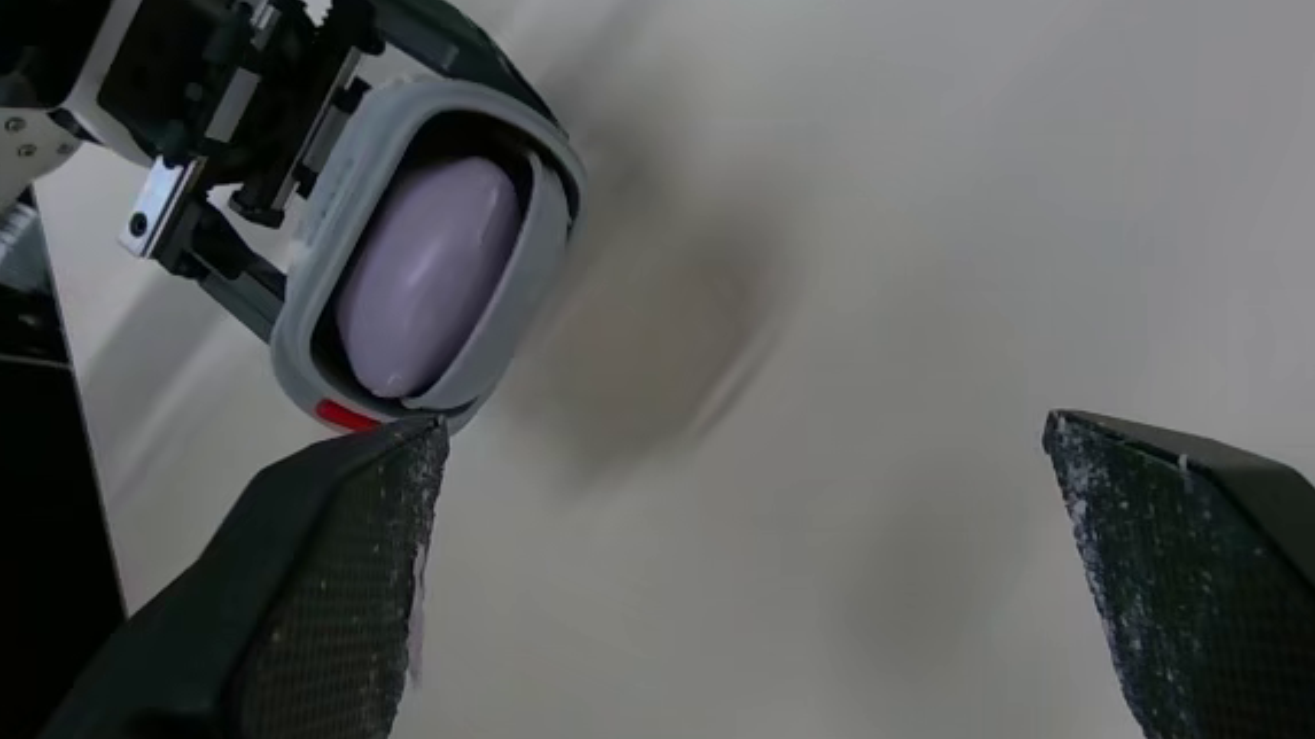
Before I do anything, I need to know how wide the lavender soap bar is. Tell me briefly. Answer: 26 mm wide.
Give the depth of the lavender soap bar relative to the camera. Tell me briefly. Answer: Approximately 166 mm.
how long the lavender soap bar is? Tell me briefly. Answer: Looks like 49 mm.
